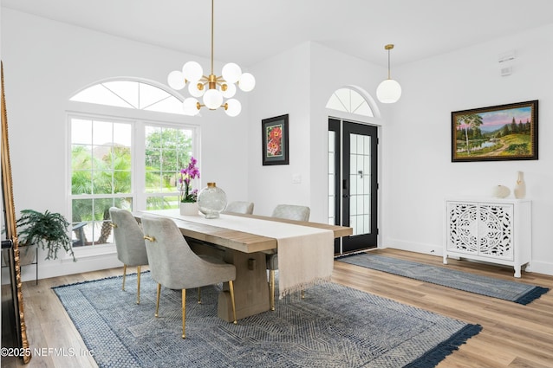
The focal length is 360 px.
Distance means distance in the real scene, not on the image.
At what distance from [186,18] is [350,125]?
2.59 metres

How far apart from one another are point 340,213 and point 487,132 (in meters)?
2.10

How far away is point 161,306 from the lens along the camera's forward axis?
3.05 metres

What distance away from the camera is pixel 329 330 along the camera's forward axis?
2576mm

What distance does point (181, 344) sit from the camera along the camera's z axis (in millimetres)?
2363

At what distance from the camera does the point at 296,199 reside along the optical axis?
4.78 meters

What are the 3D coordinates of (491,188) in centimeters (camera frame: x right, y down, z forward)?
(265, 5, 448)

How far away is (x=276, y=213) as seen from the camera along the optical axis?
11.8ft

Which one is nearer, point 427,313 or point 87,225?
point 427,313

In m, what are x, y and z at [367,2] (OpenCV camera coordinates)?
(0.89, -1.78, 3.56)

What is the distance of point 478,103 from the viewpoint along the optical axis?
4672 millimetres

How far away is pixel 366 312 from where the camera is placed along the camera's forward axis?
2926 mm

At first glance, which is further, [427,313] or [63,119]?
[63,119]

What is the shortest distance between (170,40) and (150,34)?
26cm

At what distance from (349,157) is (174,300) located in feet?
10.3

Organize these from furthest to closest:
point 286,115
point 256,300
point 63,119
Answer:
point 286,115 > point 63,119 > point 256,300

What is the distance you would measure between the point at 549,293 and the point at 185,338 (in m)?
3.30

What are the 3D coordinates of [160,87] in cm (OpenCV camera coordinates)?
(-154, -128, 486)

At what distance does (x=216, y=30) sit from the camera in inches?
167

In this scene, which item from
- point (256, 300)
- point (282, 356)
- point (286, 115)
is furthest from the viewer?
point (286, 115)

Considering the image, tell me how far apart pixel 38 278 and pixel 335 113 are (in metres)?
3.98

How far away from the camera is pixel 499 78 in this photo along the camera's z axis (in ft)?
14.7

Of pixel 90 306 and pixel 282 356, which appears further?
pixel 90 306
